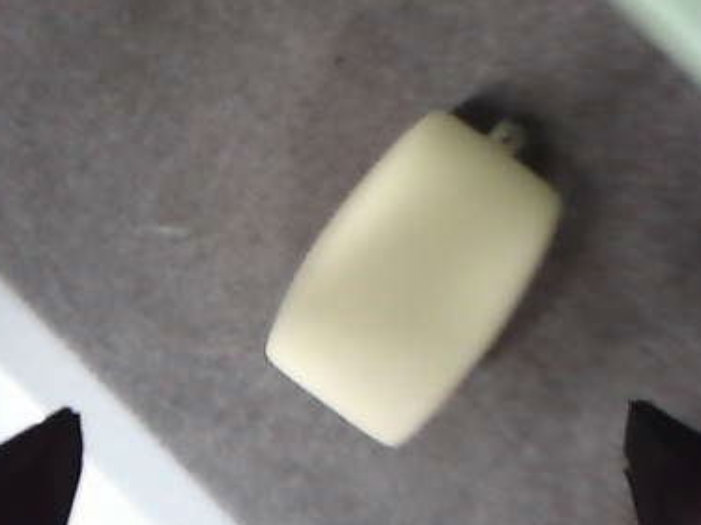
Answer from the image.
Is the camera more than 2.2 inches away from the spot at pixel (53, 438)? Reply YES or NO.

YES

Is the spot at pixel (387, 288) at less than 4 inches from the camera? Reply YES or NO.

NO

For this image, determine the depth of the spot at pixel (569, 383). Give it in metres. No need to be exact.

about 0.18 metres

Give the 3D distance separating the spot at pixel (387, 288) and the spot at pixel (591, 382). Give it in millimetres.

about 60 millimetres

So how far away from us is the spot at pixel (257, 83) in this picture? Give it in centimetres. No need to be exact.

about 18 centimetres

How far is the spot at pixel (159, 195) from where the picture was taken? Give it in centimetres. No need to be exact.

about 19 centimetres

